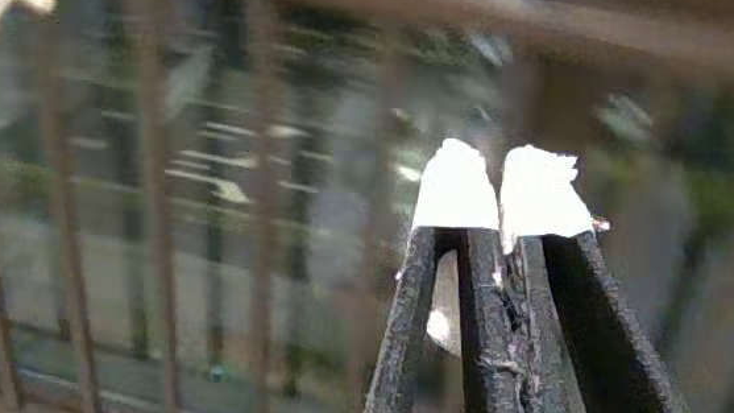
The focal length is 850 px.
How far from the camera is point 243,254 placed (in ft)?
3.522

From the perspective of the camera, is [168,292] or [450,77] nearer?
[450,77]

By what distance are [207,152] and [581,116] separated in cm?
43.2

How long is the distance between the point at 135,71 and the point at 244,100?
0.128m

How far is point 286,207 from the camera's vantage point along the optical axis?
1003 millimetres

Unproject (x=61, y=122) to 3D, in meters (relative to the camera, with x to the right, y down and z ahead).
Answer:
(-0.360, -0.101, 1.031)

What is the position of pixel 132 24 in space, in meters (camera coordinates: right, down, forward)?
(-0.244, -0.192, 0.909)

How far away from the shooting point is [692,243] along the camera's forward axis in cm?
83.9

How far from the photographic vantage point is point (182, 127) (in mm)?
977

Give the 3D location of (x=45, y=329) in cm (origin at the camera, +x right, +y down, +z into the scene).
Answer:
(-46.9, 17.9, 128.1)

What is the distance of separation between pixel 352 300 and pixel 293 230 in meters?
0.121

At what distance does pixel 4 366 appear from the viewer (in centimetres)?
134.8

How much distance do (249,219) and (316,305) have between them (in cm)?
14.2

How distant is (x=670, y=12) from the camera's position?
0.700m

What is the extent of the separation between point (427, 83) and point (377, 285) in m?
0.292

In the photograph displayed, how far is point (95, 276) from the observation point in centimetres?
118.3

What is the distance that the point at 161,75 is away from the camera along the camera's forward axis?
3.082 feet

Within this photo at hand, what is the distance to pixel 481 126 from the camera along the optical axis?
0.835 m

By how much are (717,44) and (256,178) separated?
1.727ft
